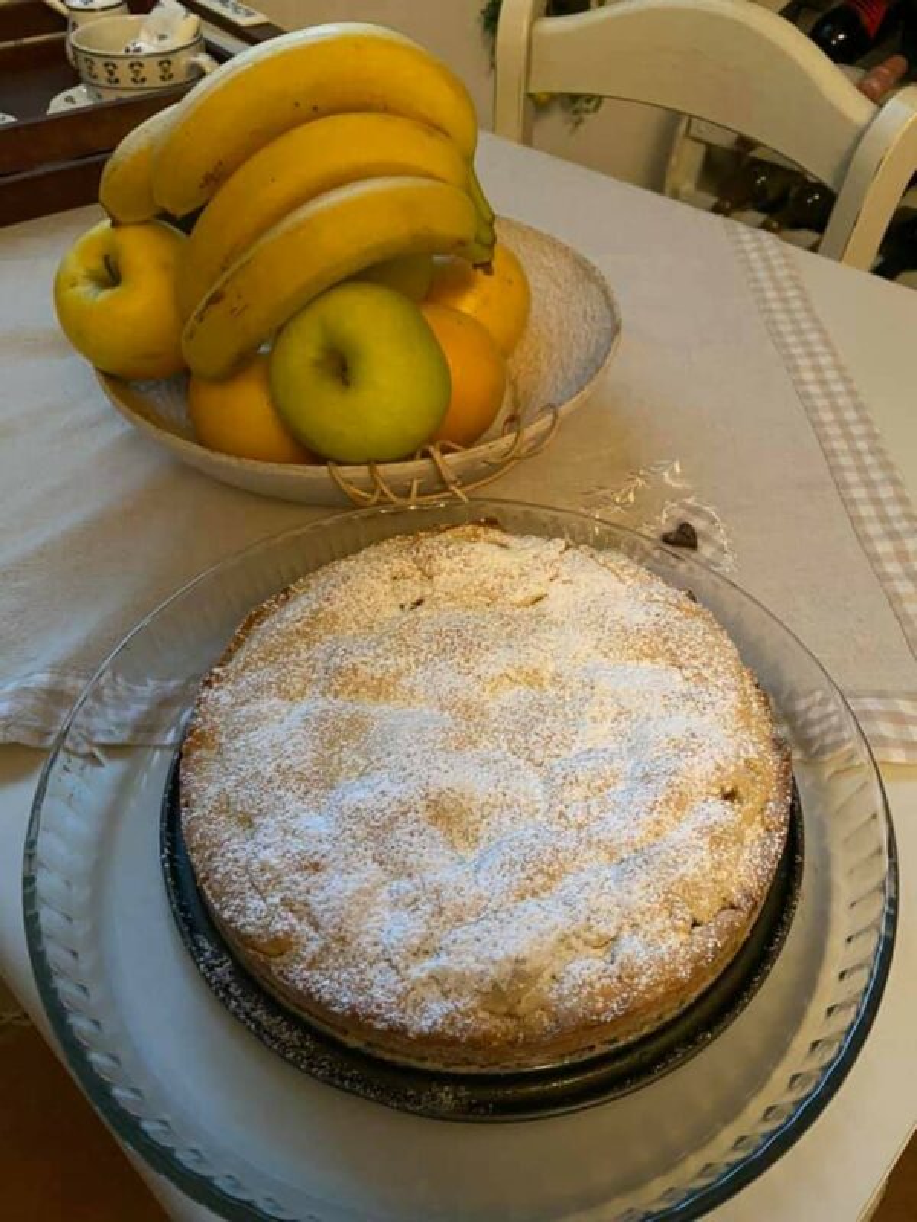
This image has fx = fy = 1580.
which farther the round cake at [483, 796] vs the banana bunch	banana bunch
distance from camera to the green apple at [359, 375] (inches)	29.0
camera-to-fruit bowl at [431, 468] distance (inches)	29.7
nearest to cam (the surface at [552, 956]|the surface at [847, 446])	surface at [552, 956]
